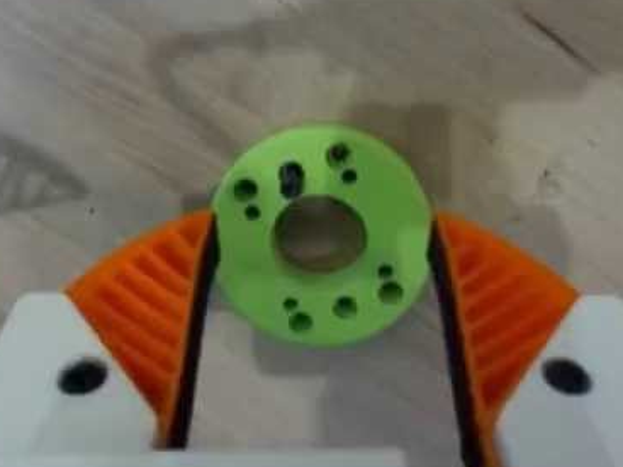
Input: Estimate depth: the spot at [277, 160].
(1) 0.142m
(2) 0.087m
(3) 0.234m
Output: (3) 0.234m
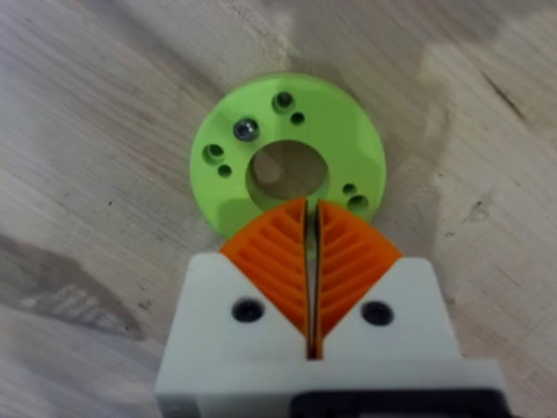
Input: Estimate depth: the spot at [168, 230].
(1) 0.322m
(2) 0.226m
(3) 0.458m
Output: (2) 0.226m
